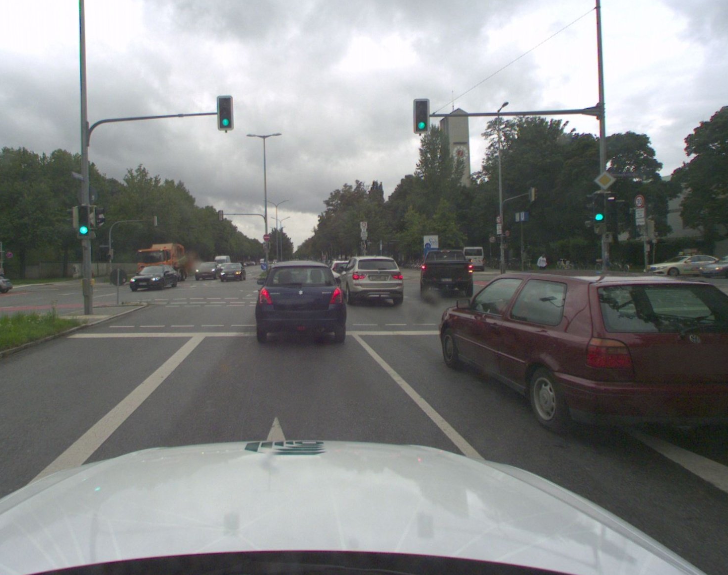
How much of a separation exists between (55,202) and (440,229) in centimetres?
4070

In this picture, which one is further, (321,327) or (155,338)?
(155,338)

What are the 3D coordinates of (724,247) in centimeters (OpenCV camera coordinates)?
(3128, -376, 4947)

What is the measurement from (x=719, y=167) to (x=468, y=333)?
47.3m

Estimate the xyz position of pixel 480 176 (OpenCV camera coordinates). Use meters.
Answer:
(18.34, -18.24, 83.46)

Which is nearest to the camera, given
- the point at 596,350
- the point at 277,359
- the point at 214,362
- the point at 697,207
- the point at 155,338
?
the point at 596,350

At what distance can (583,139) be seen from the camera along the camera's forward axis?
49.4 metres

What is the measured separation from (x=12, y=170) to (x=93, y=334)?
46608 mm

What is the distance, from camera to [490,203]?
5563 cm

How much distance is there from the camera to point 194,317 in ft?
41.0

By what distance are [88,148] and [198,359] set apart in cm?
917

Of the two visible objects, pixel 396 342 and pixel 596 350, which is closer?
pixel 596 350

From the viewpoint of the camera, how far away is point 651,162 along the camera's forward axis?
151 ft

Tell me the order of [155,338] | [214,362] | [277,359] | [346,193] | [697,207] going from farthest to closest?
[346,193], [697,207], [155,338], [277,359], [214,362]

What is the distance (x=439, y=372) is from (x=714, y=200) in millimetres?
46989

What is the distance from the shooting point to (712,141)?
4376cm

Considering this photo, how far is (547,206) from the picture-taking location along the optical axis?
51822 millimetres

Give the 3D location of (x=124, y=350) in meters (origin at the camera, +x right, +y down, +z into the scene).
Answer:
(-4.14, 1.08, 7.76)

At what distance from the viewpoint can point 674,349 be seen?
3.90 metres

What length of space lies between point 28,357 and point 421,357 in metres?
6.24

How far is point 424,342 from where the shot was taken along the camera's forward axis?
9212 millimetres

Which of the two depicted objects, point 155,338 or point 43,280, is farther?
point 43,280

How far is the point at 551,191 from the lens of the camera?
50750 millimetres
